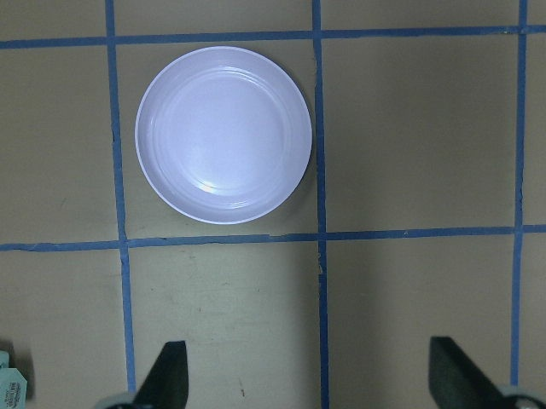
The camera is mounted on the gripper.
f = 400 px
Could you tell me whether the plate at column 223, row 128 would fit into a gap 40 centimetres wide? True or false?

True.

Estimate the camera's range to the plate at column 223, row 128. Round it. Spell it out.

Forty-seven centimetres.

